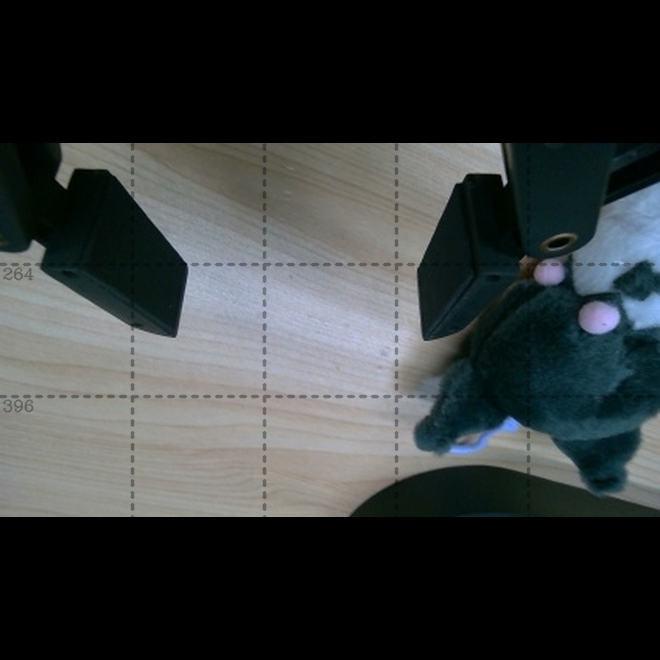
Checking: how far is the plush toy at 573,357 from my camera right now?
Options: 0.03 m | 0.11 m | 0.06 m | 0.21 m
0.11 m
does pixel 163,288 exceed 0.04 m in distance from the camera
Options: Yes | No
Yes
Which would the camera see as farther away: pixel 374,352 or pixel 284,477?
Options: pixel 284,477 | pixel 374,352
pixel 284,477
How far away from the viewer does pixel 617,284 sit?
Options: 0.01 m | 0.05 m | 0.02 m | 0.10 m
0.10 m
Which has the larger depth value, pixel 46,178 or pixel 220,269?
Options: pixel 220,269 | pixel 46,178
pixel 220,269
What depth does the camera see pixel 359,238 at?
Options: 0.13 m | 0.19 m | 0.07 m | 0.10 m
0.13 m
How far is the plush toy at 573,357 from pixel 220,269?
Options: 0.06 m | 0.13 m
0.13 m
